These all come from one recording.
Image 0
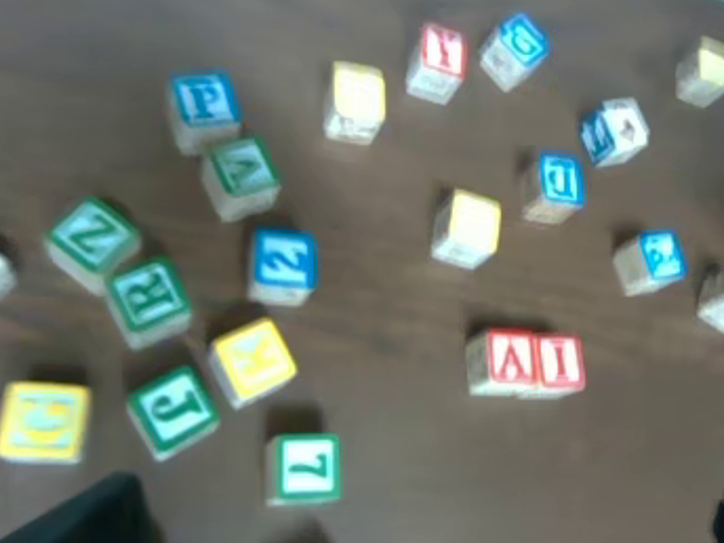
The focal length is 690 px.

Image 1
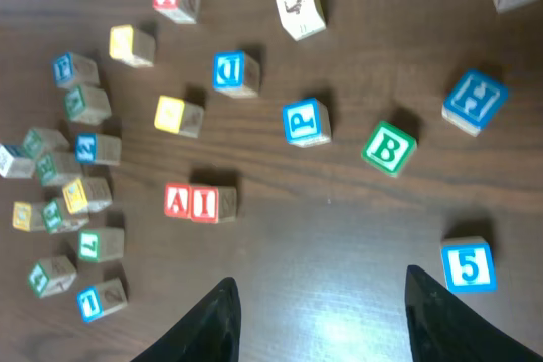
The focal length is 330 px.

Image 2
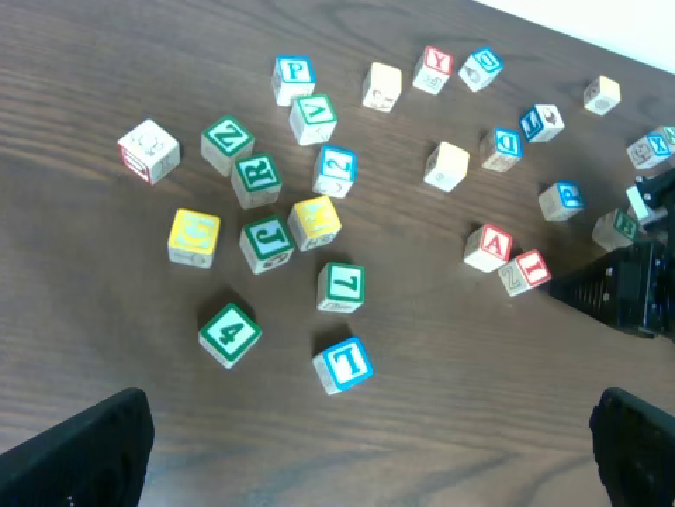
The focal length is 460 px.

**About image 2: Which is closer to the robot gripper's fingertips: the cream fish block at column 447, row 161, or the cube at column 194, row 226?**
The cube.

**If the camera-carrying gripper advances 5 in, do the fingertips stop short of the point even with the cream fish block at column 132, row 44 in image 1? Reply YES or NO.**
YES.

